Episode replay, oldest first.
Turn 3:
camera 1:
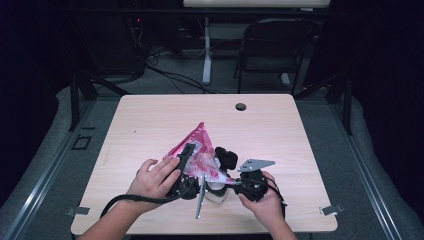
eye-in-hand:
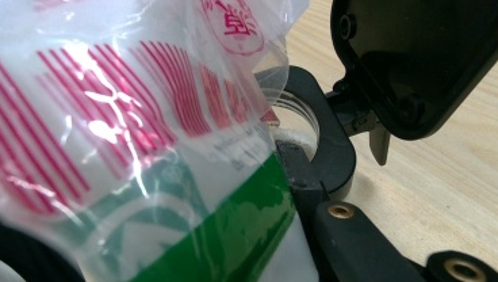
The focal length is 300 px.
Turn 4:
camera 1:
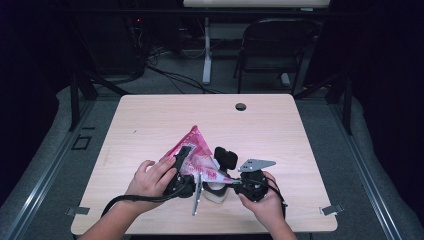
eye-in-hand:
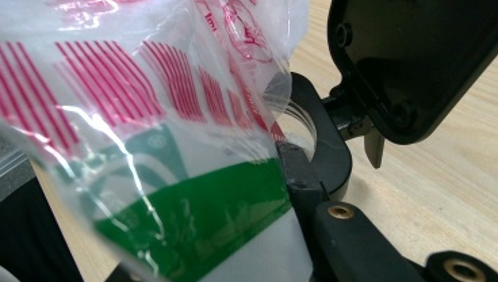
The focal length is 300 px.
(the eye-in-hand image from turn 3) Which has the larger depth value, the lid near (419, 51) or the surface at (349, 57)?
The surface at (349, 57)

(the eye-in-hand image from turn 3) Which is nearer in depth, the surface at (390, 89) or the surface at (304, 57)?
The surface at (390, 89)

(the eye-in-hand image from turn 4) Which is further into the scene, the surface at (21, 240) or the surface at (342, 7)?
The surface at (21, 240)

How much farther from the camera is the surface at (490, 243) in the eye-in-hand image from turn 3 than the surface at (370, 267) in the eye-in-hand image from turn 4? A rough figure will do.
0.10 meters

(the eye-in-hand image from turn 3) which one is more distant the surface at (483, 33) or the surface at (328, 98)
The surface at (328, 98)

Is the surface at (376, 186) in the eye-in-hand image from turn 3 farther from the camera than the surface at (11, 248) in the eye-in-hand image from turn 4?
Nope

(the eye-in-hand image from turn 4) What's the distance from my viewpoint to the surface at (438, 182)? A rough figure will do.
0.19 meters

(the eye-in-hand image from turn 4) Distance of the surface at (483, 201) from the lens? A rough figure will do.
0.18 meters

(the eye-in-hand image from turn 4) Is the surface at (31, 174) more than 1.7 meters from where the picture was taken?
Nope

